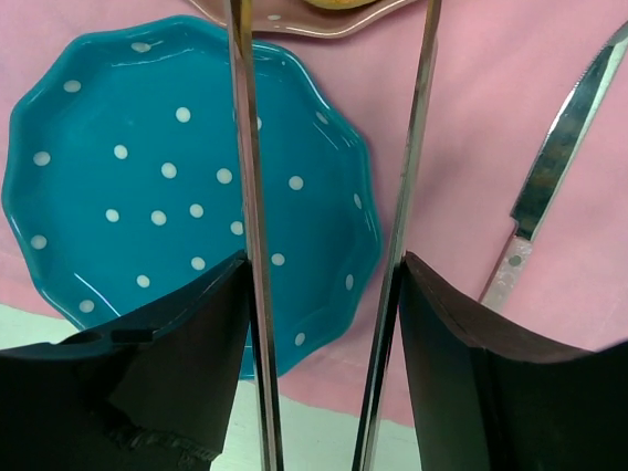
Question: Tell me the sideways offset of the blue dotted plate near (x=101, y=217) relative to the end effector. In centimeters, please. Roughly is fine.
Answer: left by 13

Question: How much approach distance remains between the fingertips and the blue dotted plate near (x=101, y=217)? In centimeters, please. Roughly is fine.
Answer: 6

